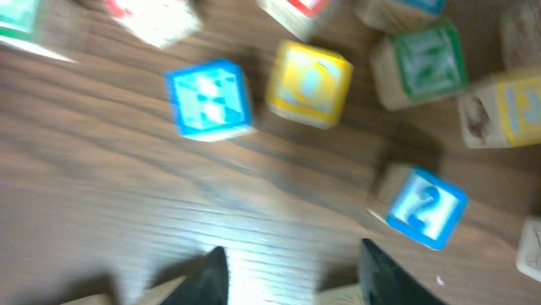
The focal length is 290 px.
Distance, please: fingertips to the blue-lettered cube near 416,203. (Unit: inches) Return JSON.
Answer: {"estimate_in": 2.9}
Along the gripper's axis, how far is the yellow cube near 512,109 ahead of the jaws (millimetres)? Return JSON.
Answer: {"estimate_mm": 60}
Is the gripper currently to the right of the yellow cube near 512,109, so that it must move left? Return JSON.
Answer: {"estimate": false}
